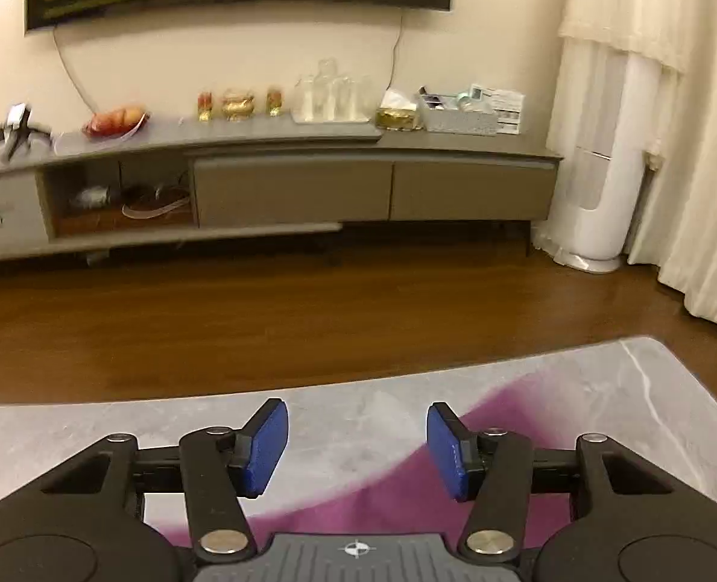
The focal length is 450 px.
The camera sees pixel <337, 320> at a depth of 124 centimetres.
In camera coordinates, pixel <303, 429> has a depth of 33 centimetres.
In camera coordinates, pixel <459, 67> has a depth of 150 centimetres.
The vector from pixel <337, 320> to pixel <477, 224> has a length of 77 centimetres.
Pixel <477, 224> is at a depth of 170 centimetres.
